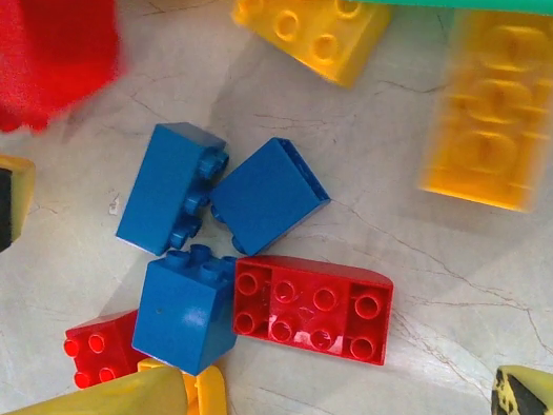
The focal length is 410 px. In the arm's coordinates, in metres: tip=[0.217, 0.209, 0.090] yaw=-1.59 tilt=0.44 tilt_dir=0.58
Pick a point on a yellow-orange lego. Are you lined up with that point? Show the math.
Yellow-orange lego: pixel (505, 110)
Spot straight below the gripper: (380, 312)
Error right in the image ~ 0.042 m
Error up in the image ~ 0.070 m
Image right, in the arm's axes = (cos(yaw), sin(yaw)) = (cos(-1.59), sin(-1.59)) = (-0.019, -1.000)
Image up, in the arm's axes = (-sin(yaw), cos(yaw)) = (1.000, -0.019)
Move = error right * image right + error up * image up = 0.042 * (-0.019, -1.000) + 0.070 * (1.000, -0.019) = (0.069, -0.043) m
New position = tip + move = (0.217, 0.209) + (0.069, -0.043) = (0.286, 0.166) m
Distance to move = sqrt(0.069**2 + (-0.043)**2) = 0.081 m
Lined up (within 0.02 m)? 0.081 >= 0.02, so no
